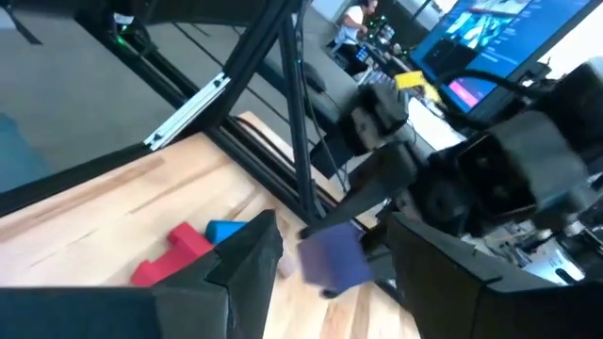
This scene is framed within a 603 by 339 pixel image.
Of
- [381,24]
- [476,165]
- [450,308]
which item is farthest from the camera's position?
[381,24]

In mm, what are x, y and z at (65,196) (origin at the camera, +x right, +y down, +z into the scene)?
(-245, 27, 303)

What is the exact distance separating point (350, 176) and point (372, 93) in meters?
0.062

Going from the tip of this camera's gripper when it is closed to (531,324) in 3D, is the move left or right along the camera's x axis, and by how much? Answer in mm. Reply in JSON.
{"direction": "right", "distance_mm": 23}

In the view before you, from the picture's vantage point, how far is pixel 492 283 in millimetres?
58

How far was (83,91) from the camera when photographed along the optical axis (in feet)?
4.957

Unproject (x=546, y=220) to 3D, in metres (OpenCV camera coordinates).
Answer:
(0.126, 0.027, 0.159)

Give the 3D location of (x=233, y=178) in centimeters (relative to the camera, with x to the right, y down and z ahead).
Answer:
(-12.1, 1.4, 48.8)

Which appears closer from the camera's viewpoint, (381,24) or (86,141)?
(86,141)

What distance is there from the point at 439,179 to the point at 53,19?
2.401 metres

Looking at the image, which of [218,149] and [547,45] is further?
[547,45]

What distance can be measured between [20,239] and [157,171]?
16.3 centimetres

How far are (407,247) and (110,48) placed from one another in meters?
0.601

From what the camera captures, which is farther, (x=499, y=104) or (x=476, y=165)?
(x=499, y=104)

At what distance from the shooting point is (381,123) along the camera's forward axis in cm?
22.0

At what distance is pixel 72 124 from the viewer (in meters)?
1.327

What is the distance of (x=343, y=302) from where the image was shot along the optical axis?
44.6 centimetres

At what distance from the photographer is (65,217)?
0.949 ft

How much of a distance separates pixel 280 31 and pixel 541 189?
1.194 feet

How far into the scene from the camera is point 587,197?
154 millimetres

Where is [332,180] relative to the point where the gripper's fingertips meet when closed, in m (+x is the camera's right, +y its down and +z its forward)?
(0.042, 0.005, 0.578)

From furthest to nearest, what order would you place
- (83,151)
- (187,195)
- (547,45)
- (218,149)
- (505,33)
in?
(83,151), (505,33), (547,45), (218,149), (187,195)

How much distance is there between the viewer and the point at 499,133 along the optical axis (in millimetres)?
165

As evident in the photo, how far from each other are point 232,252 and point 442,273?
4.9 cm

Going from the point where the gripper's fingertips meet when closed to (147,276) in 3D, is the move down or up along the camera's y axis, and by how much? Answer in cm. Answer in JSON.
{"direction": "down", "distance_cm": 7.8}

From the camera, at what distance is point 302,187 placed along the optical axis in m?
0.500

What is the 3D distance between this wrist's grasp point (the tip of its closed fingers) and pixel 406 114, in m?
0.125
